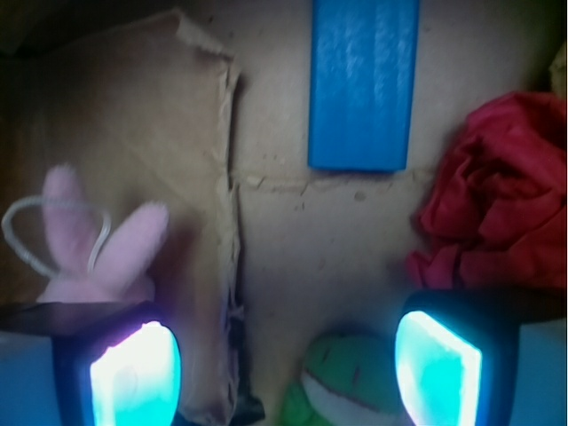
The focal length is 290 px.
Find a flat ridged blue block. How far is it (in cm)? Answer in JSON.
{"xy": [364, 84], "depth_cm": 8.4}
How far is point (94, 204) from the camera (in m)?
0.130
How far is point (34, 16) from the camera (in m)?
0.104
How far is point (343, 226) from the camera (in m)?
0.111
